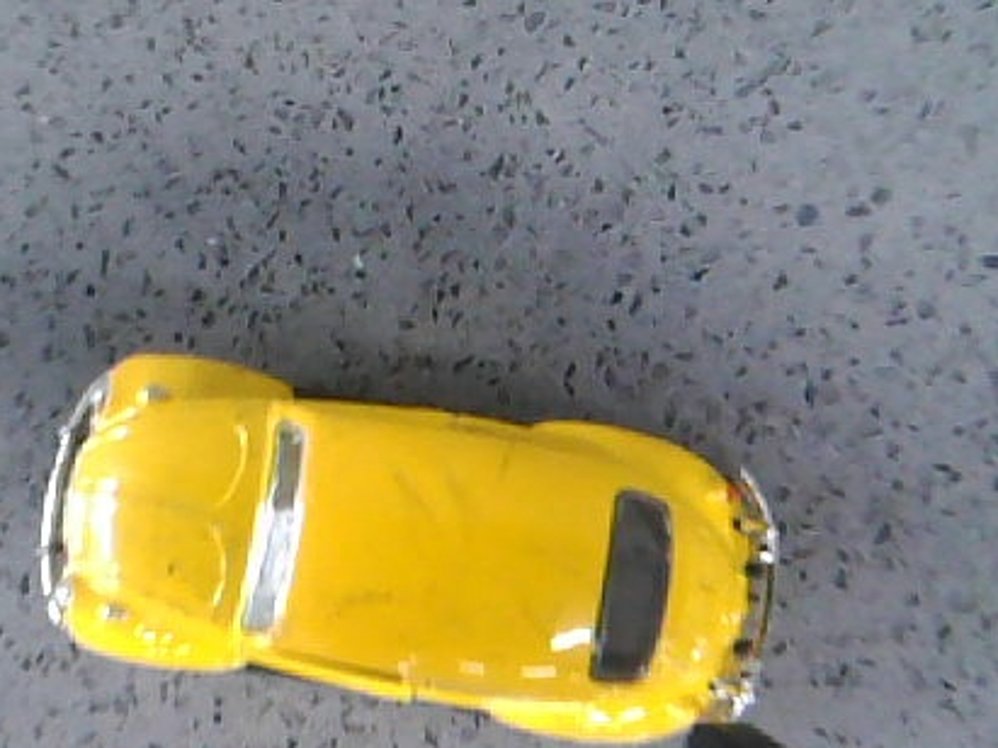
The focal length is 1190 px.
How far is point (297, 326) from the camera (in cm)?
20.5
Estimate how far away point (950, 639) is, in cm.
19.1
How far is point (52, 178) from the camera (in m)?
0.211
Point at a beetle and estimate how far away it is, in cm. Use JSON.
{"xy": [559, 576], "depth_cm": 16.4}
